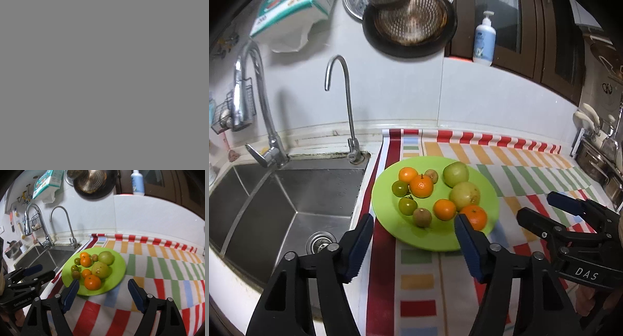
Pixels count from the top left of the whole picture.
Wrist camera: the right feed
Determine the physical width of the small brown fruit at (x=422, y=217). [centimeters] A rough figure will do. 3
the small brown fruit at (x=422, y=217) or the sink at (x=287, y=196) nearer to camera small brown fruit
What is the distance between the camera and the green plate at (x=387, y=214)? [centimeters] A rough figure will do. 23
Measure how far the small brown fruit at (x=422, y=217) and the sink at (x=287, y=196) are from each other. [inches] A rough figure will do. 19
